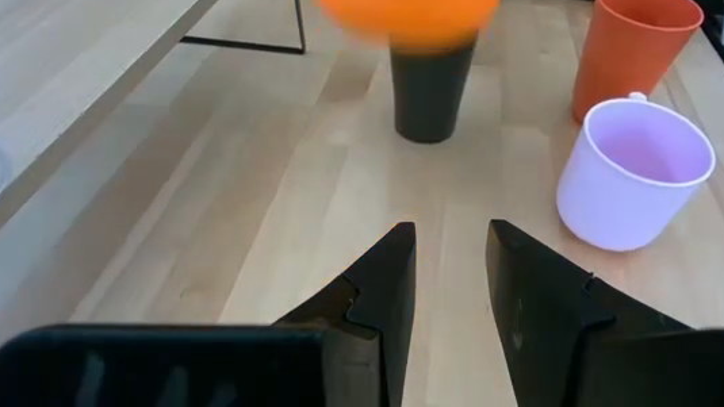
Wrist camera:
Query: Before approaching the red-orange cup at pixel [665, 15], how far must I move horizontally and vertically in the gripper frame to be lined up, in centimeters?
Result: Shift 21.6 centimeters to the right and 5.2 centimeters up.
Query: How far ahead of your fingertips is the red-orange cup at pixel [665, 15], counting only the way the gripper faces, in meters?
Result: 0.317 meters from the fingertips.
